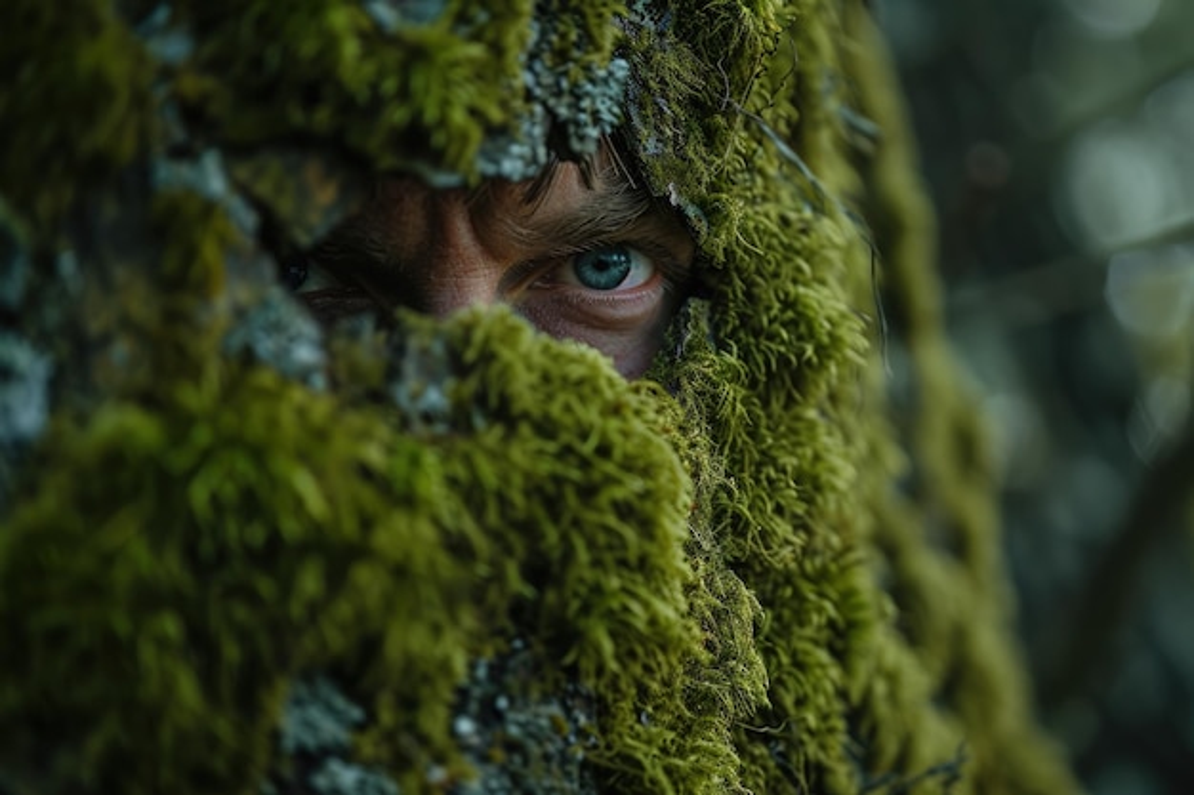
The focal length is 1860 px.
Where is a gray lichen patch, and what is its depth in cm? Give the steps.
Location: (281, 338)
Edges: (245, 313), (325, 374)
Size in pixels = sqrt((325 - 245)**2 + (374 - 313)**2) = 101 px
Actual size ~ 2.5 cm
Distance from the camera = focal length * actual size / size in pixels = 1860 * 2.5 / 101 = 46.0 cm
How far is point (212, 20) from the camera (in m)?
0.457
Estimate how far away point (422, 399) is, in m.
0.472
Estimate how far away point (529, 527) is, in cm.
48.1
